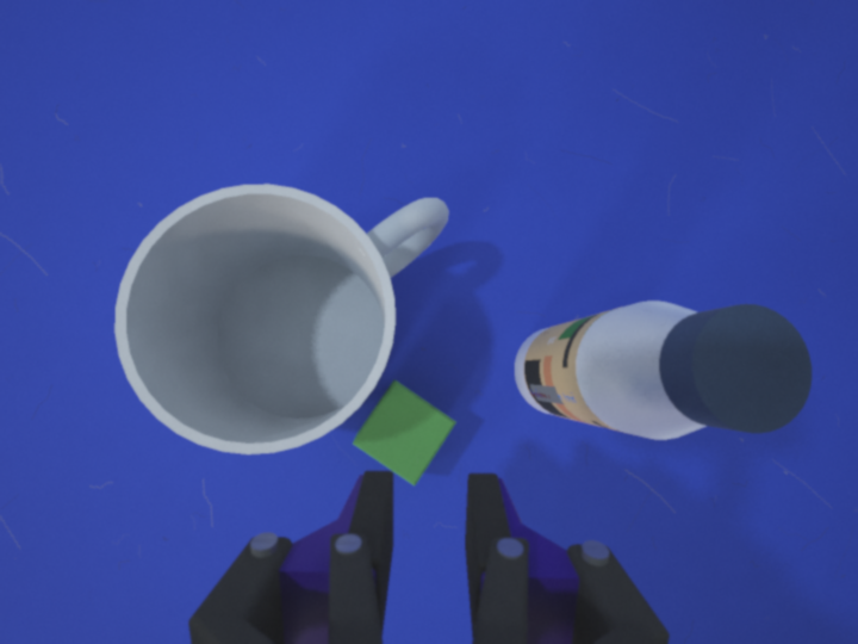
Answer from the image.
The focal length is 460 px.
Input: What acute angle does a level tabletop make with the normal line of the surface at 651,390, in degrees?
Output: 19 deg
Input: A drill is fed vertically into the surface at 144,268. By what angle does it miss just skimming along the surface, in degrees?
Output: 1 deg
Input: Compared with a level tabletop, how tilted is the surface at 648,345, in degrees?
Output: 71 deg
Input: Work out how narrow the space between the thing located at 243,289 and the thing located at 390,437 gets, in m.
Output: 0.006 m
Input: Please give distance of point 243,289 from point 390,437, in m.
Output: 0.097 m
